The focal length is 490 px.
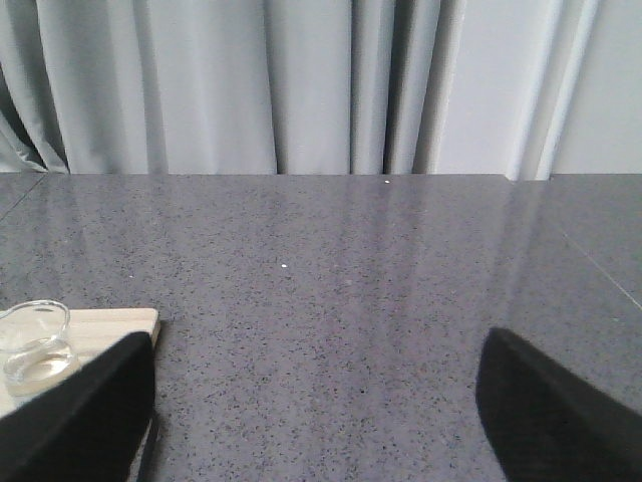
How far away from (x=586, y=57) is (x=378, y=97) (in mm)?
290

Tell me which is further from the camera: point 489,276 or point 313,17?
point 313,17

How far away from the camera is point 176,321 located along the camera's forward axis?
43.4 centimetres

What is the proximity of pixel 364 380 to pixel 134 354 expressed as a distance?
0.995 feet

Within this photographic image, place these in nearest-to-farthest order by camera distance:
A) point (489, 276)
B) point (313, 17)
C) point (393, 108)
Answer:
point (489, 276), point (313, 17), point (393, 108)

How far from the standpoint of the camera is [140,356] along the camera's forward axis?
10.5 cm

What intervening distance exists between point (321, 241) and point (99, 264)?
0.772 ft

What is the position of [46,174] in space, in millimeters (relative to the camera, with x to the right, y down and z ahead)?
(-388, -78, 690)

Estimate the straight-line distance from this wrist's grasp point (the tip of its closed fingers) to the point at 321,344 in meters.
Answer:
0.306

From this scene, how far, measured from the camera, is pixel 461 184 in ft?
2.363

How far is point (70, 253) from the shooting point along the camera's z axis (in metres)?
0.521

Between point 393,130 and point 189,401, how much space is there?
1.651 feet

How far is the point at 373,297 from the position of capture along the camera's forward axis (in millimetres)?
476

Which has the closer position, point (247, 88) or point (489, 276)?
point (489, 276)

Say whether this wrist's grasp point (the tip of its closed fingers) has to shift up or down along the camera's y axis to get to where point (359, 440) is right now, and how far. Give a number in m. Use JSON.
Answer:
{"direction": "down", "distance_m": 0.111}

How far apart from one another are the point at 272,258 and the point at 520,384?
44.2cm

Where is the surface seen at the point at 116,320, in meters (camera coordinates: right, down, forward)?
(-0.171, 0.074, 0.405)

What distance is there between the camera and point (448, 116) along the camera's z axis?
28.08 inches

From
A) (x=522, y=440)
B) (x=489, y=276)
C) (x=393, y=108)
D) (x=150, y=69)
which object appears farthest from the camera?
(x=393, y=108)

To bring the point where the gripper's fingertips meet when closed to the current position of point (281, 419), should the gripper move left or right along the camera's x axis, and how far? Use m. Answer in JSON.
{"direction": "left", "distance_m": 0.032}

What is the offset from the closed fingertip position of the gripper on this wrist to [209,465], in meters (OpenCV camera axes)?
(-0.075, 0.118, 0.199)

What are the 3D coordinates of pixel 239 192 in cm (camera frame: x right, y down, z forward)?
(-11.7, -5.2, 66.9)

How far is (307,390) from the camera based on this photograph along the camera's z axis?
14.66 inches

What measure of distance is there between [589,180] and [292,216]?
469 mm

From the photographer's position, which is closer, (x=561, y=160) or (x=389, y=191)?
(x=389, y=191)

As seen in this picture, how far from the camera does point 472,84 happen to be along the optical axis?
69.3cm

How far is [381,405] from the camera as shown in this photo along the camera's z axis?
0.363m
